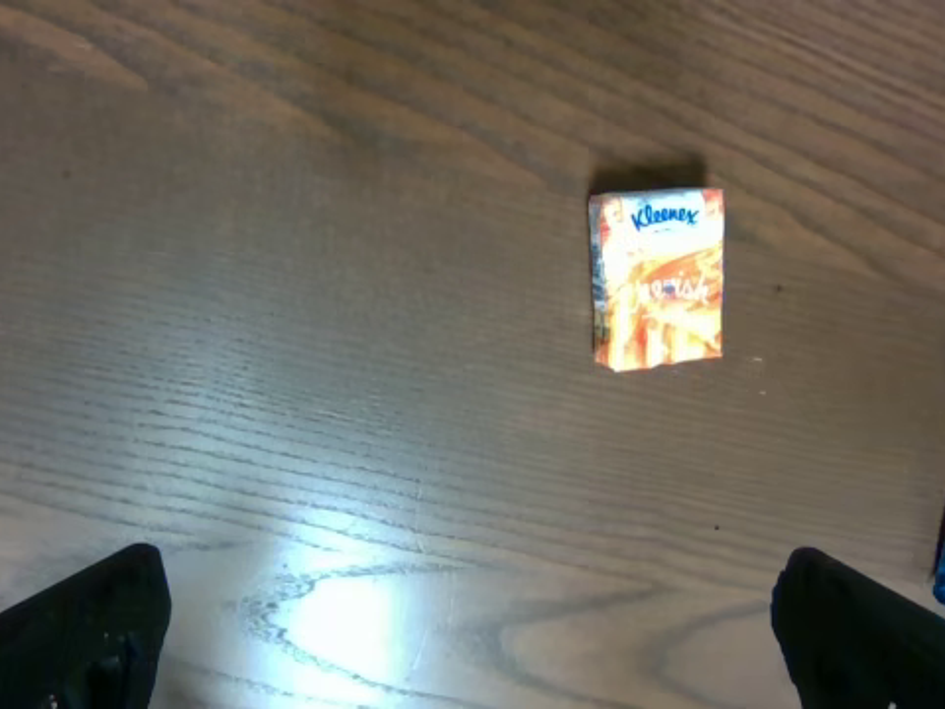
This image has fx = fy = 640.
**Which way should the end effector shift to line up with the small orange tissue pack at (x=656, y=229), left or right? Tell me briefly.**
Looks like right.

**wrist view, how much up or down to line the jaws with the small orange tissue pack at (x=656, y=229)? Tell me briefly.**
0.4 centimeters up relative to the gripper axis.

**Along the direction of approach, how far does the small orange tissue pack at (x=656, y=229) lie ahead of the tips? Tell me briefly.**
Estimated 18.7 centimeters.

